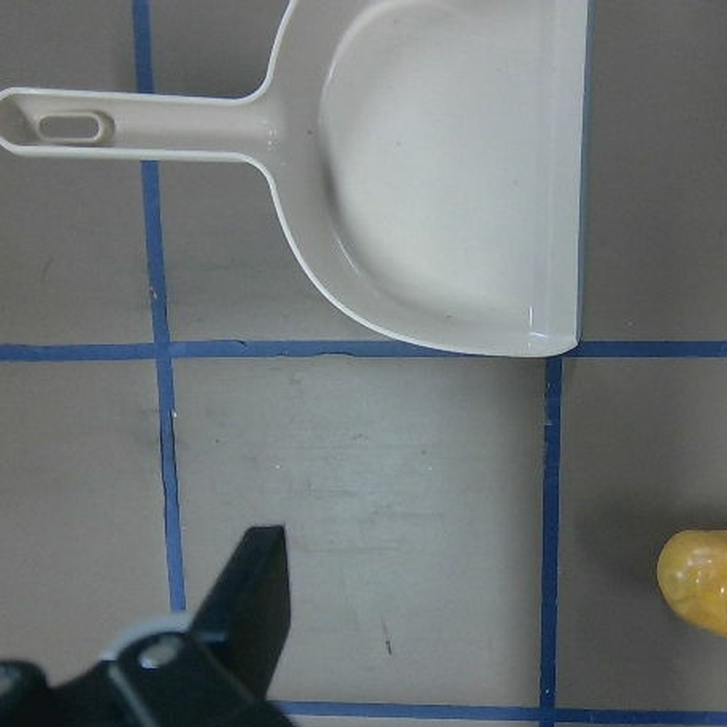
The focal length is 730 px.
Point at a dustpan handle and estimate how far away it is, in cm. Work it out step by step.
Location: (37, 123)
Edges: (129, 157), (132, 94)
Apparent size = √((132 − 129)² + (157 − 94)²) = 63 px
True size ≈ 3.1 cm
Distance = focal length × true size ÷ apparent size = 730 × 3.1 ÷ 63 = 35.9 cm
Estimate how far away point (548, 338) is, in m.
0.444
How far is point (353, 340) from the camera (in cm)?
44.6
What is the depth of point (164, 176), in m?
0.443
